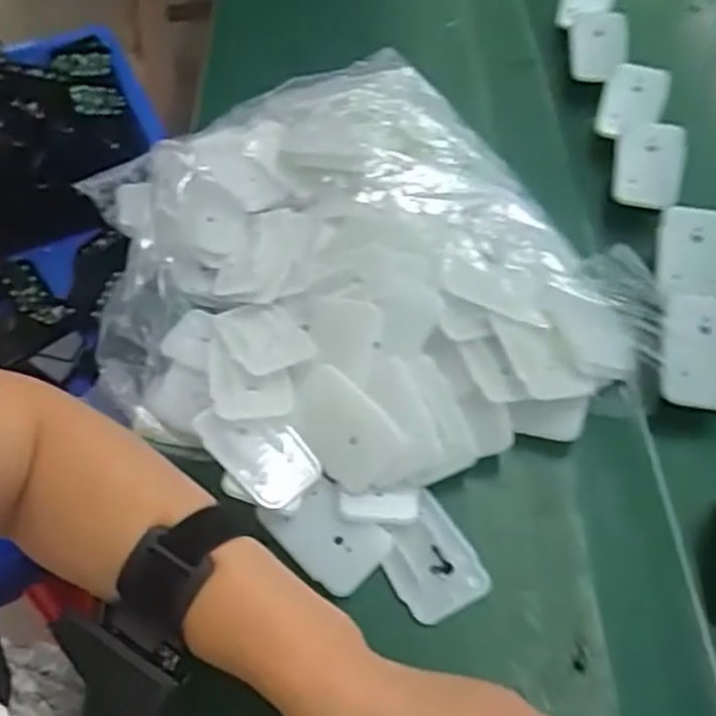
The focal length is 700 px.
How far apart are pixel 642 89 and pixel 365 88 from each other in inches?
8.13

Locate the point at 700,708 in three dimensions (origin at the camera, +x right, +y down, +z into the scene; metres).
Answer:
(0.153, 0.157, 0.318)

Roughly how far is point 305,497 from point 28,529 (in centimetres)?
13.7

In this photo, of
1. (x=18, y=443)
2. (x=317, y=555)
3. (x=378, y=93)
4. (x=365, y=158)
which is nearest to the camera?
(x=18, y=443)

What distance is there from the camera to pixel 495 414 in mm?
395

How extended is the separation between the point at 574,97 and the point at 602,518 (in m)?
0.376

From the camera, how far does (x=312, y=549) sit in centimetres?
36.3

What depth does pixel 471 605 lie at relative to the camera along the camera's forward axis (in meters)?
0.351

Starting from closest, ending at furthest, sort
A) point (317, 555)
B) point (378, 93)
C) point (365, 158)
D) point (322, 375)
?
point (317, 555) → point (322, 375) → point (365, 158) → point (378, 93)

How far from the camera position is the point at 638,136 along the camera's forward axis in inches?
20.03

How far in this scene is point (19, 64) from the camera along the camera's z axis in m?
0.759

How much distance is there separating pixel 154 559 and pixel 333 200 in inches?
10.07

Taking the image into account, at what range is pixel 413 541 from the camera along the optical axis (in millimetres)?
367

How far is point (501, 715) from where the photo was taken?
26.4 centimetres

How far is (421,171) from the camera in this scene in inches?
17.99

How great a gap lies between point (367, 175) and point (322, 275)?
0.233ft

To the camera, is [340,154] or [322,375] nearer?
[322,375]

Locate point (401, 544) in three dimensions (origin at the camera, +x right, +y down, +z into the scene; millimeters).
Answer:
(23, 98, 366)

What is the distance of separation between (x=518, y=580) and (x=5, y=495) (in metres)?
0.254

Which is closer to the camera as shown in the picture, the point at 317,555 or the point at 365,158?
the point at 317,555

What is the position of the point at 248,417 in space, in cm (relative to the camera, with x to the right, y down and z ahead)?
(-6.0, 3.3, 38.6)

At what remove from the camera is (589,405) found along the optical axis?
399 millimetres
